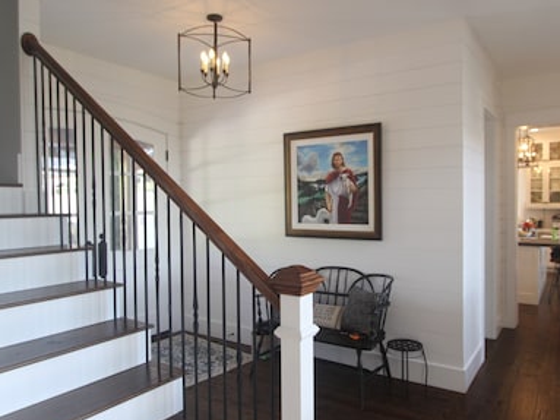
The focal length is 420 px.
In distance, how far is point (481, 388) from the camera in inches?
134

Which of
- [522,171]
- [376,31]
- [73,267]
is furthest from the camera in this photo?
[522,171]

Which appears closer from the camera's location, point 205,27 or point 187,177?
point 205,27

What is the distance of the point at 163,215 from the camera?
5146 millimetres

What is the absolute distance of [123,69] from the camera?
468 cm

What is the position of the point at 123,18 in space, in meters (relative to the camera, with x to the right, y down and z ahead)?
(-1.24, -1.53, 3.46)

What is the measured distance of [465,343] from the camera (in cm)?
339

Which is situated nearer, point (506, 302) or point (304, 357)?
point (304, 357)

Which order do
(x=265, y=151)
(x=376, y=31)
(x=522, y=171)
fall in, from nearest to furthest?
(x=376, y=31)
(x=265, y=151)
(x=522, y=171)

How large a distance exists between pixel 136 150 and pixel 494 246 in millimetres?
4114

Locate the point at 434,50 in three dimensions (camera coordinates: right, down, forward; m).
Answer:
(1.26, -1.29, 3.35)

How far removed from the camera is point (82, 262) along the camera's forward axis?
8.44ft

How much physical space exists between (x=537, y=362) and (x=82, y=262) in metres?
4.00

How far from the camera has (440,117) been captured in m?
3.35

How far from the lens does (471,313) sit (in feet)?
11.8

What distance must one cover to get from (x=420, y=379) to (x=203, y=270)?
2738 mm

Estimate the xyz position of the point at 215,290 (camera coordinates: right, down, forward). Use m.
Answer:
(-0.74, 0.94, 5.02)

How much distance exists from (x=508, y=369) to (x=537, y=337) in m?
1.13

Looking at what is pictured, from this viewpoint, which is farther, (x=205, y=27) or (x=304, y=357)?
(x=205, y=27)

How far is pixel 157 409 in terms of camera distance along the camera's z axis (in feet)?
6.59

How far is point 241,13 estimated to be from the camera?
3.28 meters

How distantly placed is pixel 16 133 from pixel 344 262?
9.03ft

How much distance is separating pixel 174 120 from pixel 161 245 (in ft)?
5.00
